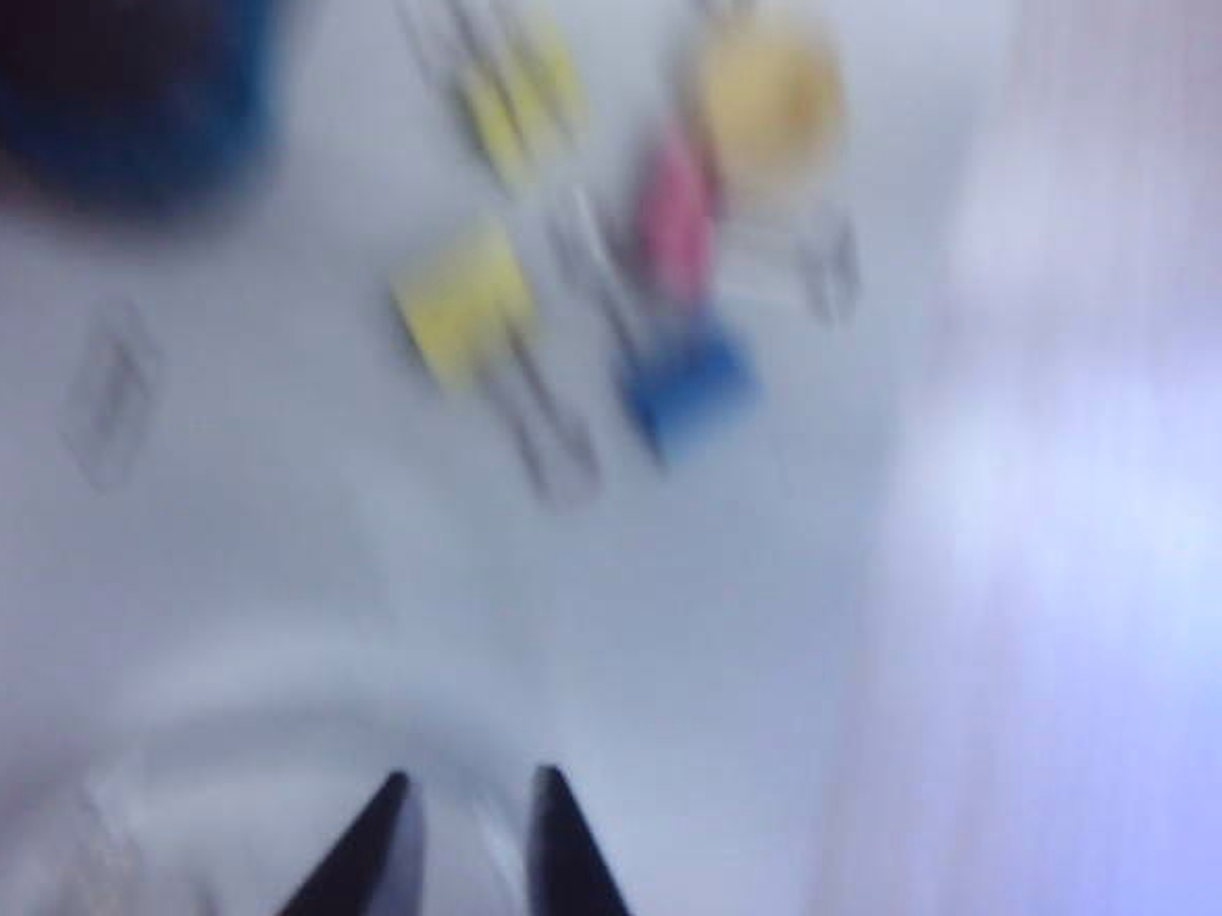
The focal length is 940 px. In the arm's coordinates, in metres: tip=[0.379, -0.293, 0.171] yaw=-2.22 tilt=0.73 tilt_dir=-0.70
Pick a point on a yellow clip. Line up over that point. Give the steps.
Yellow clip: pixel (465, 307)
Where the gripper would land: (500, 717)
Gap right in the image ≈ -0.010 m
Gap up in the image ≈ 0.079 m
Image right, in the arm's axes = (cos(yaw), sin(yaw)) = (cos(-2.22), sin(-2.22)) = (-0.605, -0.797)
Image up, in the arm's axes = (-sin(yaw), cos(yaw)) = (0.797, -0.605)
Move = gap right × image right + gap up × image up = -0.010 × (-0.605, -0.797) + 0.079 × (0.797, -0.605) = (0.069, -0.040) m
New position = tip + move = (0.379, -0.293) + (0.069, -0.040) = (0.448, -0.333) m
Distance to move = √(0.069² + (-0.040)²) = 0.080 m
Already lined up (within 0.02 m)? 0.080 ≥ 0.02, so no
